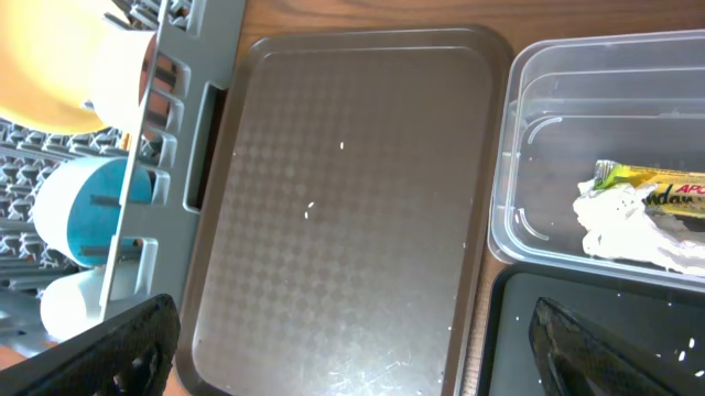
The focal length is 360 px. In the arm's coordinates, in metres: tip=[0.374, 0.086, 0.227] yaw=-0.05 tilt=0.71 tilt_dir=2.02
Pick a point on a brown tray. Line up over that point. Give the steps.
Brown tray: pixel (332, 285)
Going straight down, the gripper lands at: (452, 282)
Gap right in the picture ~ -0.112 m
Gap up in the picture ~ -0.006 m
Picture right, in the arm's axes = (cos(yaw), sin(yaw)) = (cos(-0.05), sin(-0.05)) = (0.999, -0.050)
Picture up, in the arm's axes = (-sin(yaw), cos(yaw)) = (0.050, 0.999)
Move = gap right * picture right + gap up * picture up = -0.112 * (0.999, -0.050) + (-0.006) * (0.050, 0.999) = (-0.112, 0.000) m
Goal = tip + move = (0.374, 0.086) + (-0.112, 0.000) = (0.262, 0.086) m
Distance to move = sqrt((-0.112)**2 + 0.000**2) = 0.112 m
Lined up already (within 0.02 m)? 0.112 >= 0.02, so no
